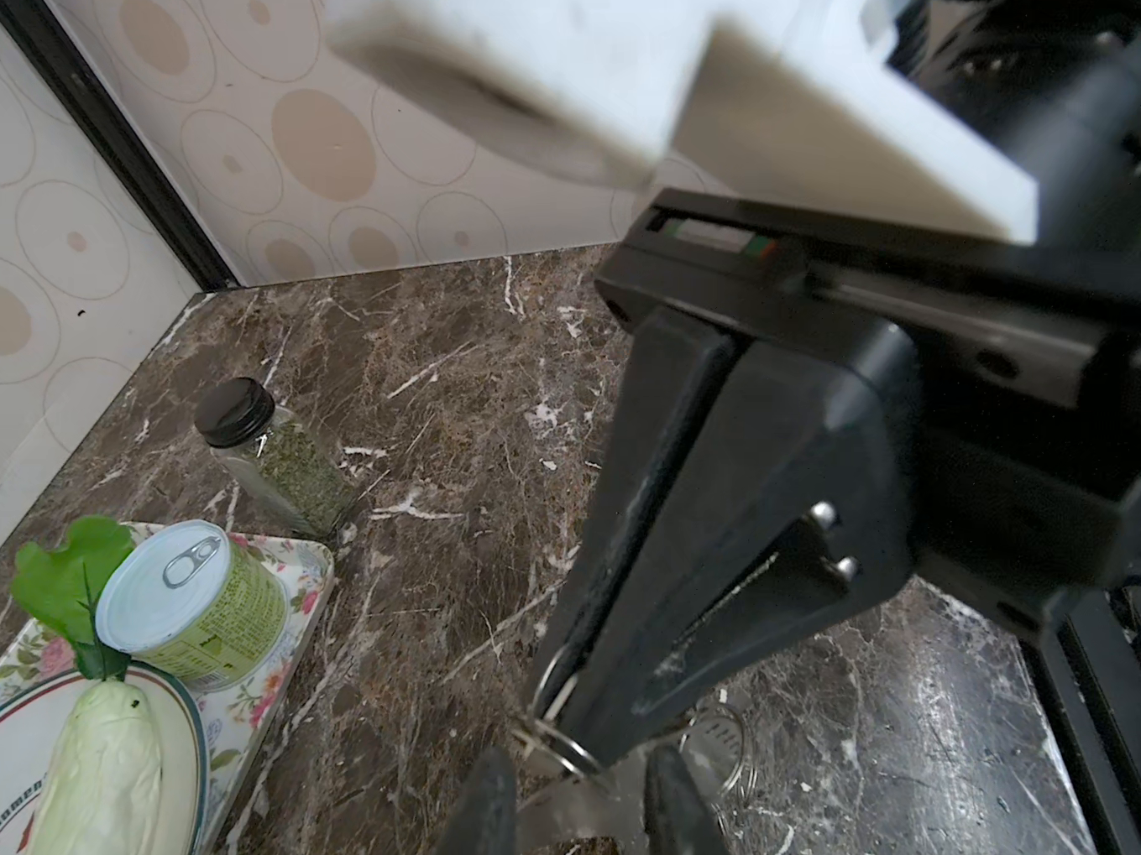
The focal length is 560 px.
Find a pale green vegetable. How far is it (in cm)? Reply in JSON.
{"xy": [88, 848], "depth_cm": 25.1}
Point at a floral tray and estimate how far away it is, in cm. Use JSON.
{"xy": [239, 708], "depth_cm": 32.8}
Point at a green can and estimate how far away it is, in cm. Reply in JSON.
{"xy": [194, 603], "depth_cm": 30.2}
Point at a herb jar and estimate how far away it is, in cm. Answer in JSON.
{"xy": [273, 453], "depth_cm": 34.3}
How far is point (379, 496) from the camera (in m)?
0.41
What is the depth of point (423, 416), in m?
0.45
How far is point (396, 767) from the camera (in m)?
0.29
